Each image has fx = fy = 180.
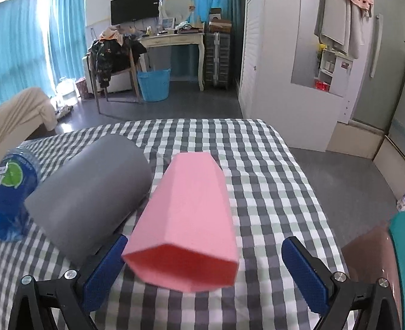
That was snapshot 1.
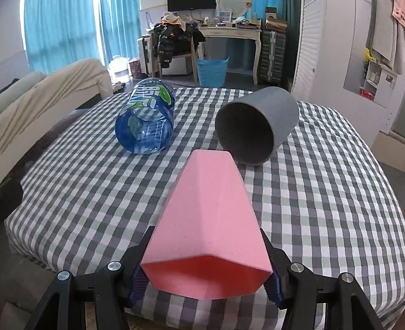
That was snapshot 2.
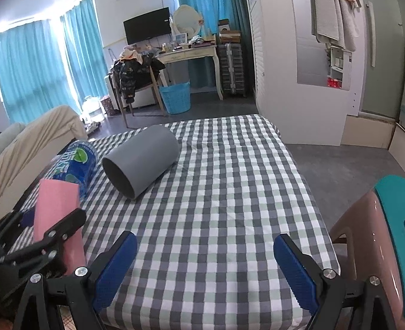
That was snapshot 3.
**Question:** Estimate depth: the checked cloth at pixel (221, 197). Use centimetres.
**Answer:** Approx. 22.1 cm

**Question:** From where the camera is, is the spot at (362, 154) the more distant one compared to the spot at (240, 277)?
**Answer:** Yes

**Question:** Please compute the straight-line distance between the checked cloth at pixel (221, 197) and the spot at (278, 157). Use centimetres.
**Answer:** Approx. 11.7 cm

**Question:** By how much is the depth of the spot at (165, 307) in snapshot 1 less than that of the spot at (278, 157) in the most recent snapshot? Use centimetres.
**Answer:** 17.0 cm

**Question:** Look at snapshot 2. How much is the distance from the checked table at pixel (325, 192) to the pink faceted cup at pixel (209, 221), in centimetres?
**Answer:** Approx. 15.7 cm

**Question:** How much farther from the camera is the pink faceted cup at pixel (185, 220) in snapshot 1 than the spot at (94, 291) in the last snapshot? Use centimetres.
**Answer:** 3.2 cm

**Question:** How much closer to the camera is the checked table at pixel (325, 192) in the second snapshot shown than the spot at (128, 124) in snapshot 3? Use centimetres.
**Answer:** 188.4 cm

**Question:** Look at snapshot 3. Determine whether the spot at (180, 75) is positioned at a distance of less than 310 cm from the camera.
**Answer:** Yes

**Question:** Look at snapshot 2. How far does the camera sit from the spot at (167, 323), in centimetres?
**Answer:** Approx. 8.9 cm

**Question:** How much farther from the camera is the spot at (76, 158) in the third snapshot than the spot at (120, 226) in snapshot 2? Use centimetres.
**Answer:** 11.4 cm

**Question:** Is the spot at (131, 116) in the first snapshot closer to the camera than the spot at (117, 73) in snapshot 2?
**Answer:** Yes

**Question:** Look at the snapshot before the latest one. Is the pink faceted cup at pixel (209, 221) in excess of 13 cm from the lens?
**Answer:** No

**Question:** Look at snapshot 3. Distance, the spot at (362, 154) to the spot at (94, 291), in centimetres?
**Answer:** Approx. 156.8 cm

